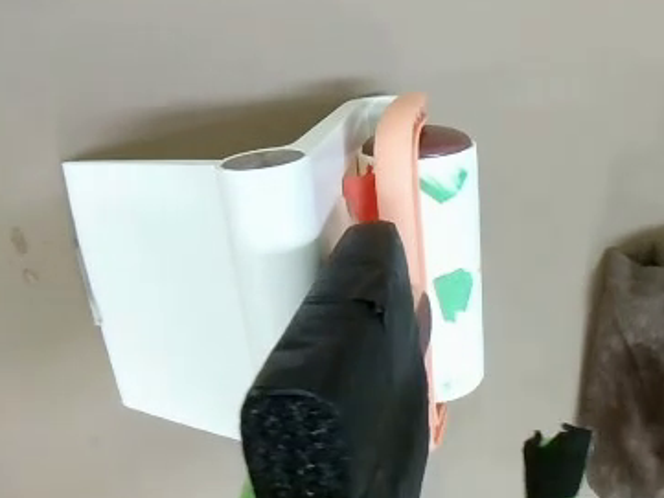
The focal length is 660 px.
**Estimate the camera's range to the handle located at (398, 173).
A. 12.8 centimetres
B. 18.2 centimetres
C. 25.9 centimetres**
B

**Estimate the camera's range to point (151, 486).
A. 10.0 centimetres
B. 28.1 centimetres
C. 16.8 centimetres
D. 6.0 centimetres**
B

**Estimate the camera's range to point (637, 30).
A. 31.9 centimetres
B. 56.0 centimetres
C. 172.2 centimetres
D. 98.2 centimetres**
A

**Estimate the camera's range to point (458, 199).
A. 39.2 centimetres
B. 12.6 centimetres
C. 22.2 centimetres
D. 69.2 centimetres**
C

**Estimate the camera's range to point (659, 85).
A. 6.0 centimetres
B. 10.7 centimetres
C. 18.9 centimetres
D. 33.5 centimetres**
D

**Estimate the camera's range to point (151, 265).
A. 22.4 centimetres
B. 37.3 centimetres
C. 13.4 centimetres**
A

